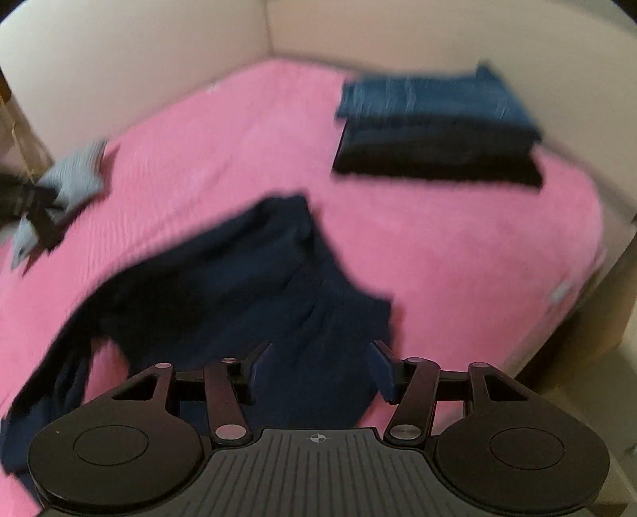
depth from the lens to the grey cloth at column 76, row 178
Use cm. 64.7 cm
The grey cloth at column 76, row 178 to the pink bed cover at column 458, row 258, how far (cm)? 102.2 cm
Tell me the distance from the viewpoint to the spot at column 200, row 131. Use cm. 83.4 cm
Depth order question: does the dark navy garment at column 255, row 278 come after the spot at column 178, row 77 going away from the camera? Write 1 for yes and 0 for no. 0
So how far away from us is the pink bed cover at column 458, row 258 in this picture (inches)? 15.1 in
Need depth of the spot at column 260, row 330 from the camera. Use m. 0.373 m
